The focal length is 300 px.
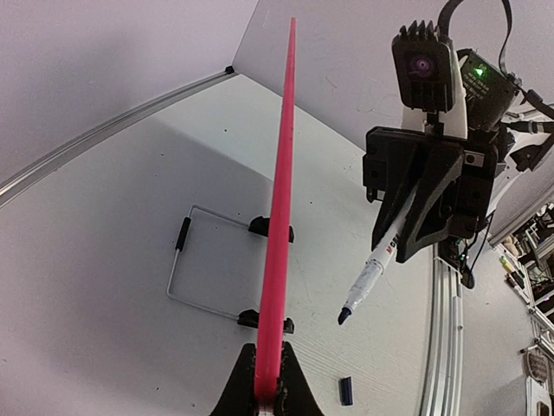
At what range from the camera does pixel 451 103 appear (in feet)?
0.489

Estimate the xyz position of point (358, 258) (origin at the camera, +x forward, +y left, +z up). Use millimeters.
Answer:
(524, -165, -103)

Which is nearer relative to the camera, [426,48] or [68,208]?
[426,48]

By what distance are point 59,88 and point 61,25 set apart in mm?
106

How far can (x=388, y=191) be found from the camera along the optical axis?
16.1 centimetres

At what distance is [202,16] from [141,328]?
635 millimetres

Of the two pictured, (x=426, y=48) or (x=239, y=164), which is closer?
(x=426, y=48)

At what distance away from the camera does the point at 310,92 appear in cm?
82.7

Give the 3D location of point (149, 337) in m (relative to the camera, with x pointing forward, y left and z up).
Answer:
(0.304, 0.142, -0.158)

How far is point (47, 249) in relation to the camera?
310mm

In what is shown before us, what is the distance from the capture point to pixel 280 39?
2.534ft

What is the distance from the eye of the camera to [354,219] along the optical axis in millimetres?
594

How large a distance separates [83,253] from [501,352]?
0.872m

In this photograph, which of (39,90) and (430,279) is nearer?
(39,90)

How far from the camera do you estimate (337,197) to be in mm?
619

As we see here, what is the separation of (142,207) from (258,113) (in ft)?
1.357

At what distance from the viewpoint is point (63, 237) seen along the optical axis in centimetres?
33.1

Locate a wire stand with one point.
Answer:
[186,260]
